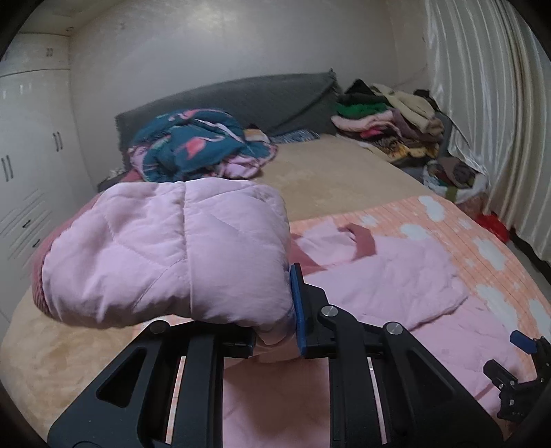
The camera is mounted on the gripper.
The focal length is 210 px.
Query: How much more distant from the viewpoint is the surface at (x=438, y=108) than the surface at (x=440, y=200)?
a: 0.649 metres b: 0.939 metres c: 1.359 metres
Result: a
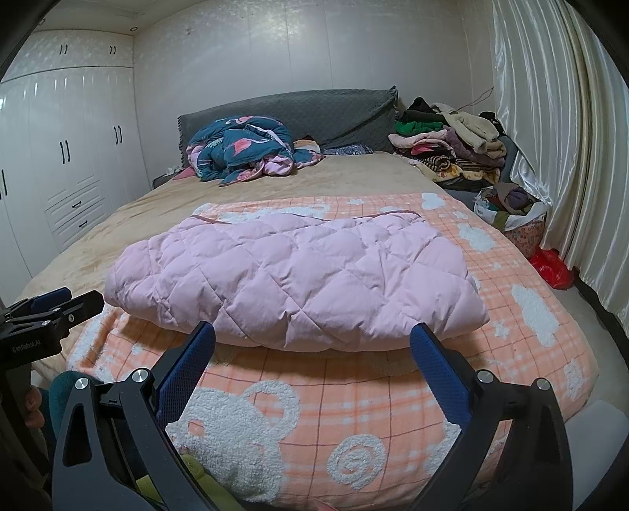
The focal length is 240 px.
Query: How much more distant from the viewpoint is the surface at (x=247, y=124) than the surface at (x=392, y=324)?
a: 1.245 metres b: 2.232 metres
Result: a
